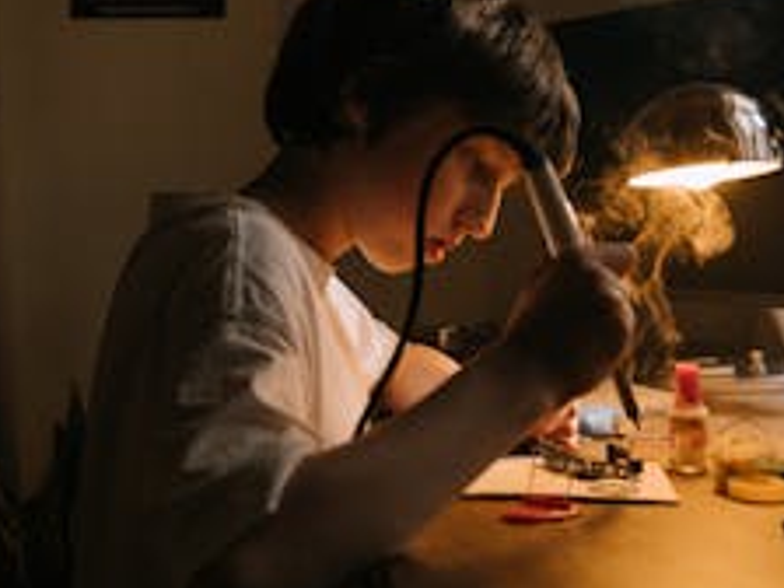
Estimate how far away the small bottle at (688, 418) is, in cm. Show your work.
Edges: (689, 361), (688, 475)
Physical size ≈ 11.8 cm
Apparent size = √((689 − 688)² + (475 − 361)²) = 114 px
Focal length ≈ 1250 px
Depth = focal length × physical size ÷ apparent size = 1250 × 11.8 ÷ 114 = 129.4 cm
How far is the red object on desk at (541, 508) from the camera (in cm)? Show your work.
Edges: (502, 516), (578, 510)
Physical size ≈ 6.6 cm
Apparent size = √((578 − 502)² + (516 − 510)²) = 76 px
Depth = focal length × physical size ÷ apparent size = 1250 × 6.6 ÷ 76 = 108.6 cm
